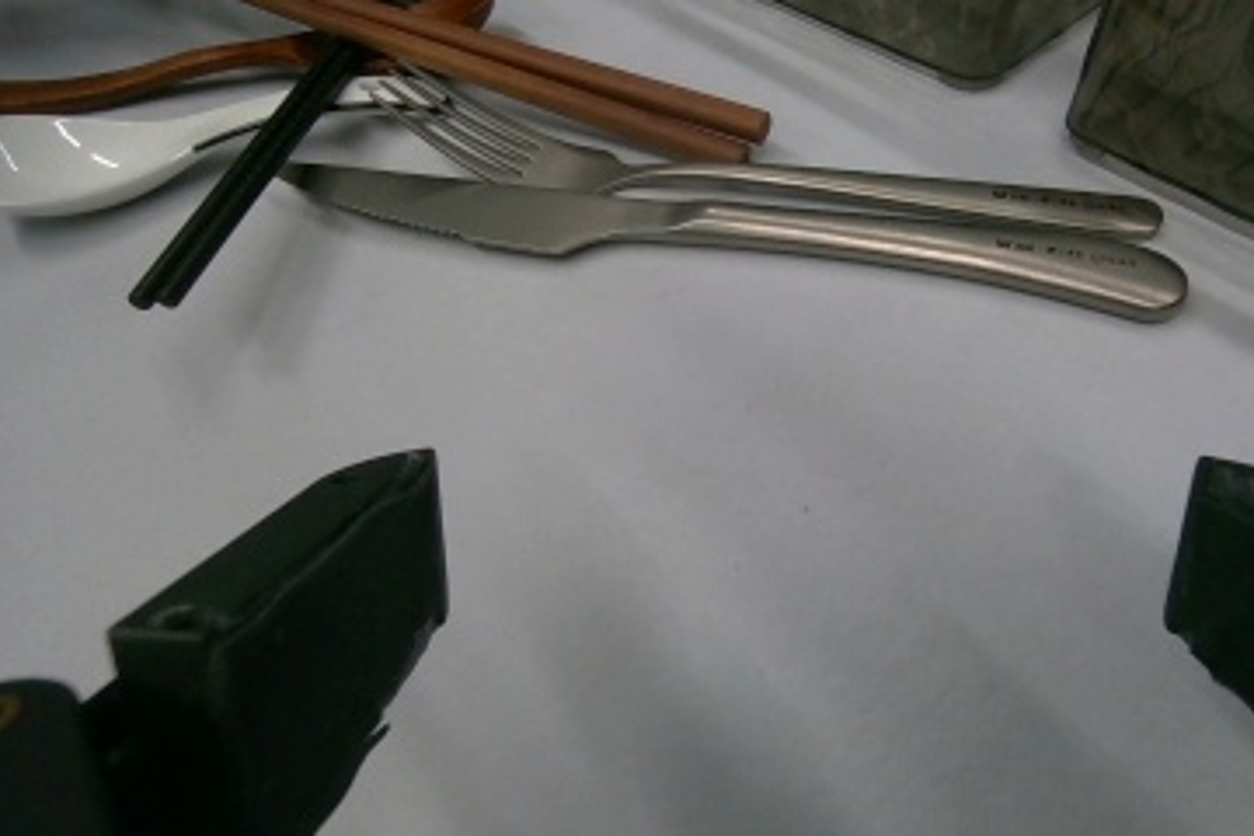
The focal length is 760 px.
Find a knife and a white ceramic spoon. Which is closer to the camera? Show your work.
Knife: pixel (1098, 273), depth: about 15.7 cm
White ceramic spoon: pixel (74, 165), depth: about 20.6 cm
Compare the depths: 15.7 < 20.6
Closer: knife
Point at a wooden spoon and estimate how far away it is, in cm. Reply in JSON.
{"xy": [95, 92], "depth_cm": 23.7}
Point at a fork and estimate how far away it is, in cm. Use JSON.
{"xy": [489, 144], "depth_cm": 20.7}
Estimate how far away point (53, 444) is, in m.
0.164
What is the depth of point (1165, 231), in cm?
16.9
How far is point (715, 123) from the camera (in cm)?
19.3
